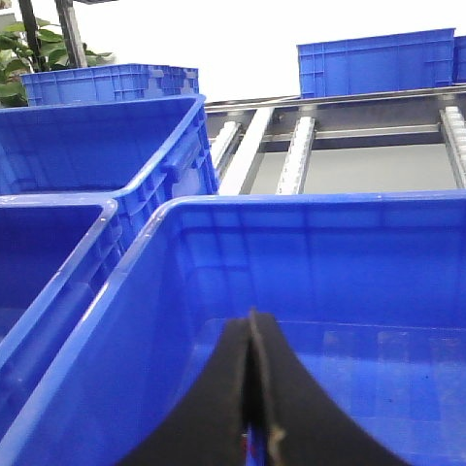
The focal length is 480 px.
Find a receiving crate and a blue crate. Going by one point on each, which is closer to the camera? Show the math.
Receiving crate: at (415, 60), depth ~ 133.8 cm
Blue crate: at (413, 300), depth ~ 48.1 cm
Depths: 48.1 < 133.8
Closer: blue crate
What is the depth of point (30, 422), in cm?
28.2
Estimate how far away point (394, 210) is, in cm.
42.8
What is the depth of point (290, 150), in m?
0.973
